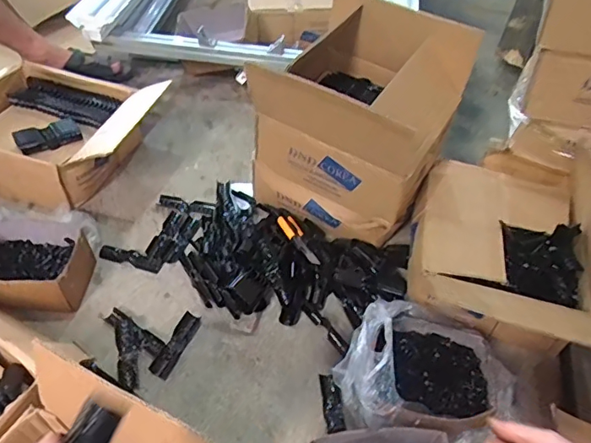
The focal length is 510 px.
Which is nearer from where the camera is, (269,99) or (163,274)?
(269,99)

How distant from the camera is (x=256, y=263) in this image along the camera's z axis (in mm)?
957

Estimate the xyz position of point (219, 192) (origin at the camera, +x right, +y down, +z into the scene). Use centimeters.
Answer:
(-17.1, -6.5, 116.5)

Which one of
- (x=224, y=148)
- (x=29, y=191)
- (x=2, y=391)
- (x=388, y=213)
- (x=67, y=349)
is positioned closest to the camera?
(x=2, y=391)

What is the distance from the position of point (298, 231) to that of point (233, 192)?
0.205 m

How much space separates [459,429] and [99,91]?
1046mm

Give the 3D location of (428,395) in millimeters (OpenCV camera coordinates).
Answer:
(212, 277, 818)

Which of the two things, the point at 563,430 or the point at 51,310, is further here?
the point at 51,310

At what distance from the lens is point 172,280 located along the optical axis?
98.8 centimetres

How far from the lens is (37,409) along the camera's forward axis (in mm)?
689

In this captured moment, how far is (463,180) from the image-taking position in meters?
1.025

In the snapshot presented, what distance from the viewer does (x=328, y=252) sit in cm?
102.4

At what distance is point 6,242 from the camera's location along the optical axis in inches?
39.23

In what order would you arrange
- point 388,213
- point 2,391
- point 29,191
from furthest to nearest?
point 29,191 → point 388,213 → point 2,391

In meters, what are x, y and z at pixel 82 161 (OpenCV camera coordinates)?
(-0.431, -0.121, 1.036)

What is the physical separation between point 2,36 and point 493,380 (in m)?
1.298

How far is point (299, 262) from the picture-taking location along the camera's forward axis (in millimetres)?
968

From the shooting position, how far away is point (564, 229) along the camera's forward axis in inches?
36.45

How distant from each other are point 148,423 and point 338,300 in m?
0.454

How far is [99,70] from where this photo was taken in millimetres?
1398

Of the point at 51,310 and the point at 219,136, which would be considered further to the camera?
the point at 219,136

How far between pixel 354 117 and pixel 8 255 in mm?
708

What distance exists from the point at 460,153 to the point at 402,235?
16.74 inches
